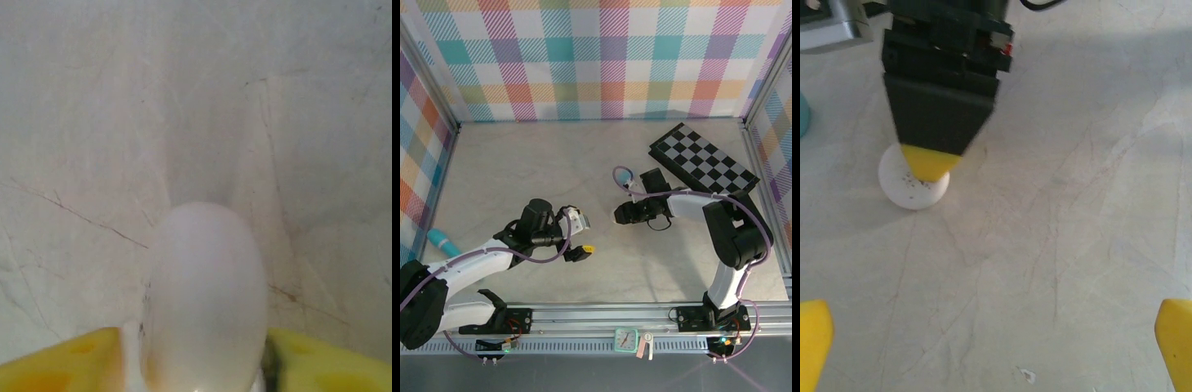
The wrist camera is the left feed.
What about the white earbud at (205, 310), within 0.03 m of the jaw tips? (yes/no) Yes.
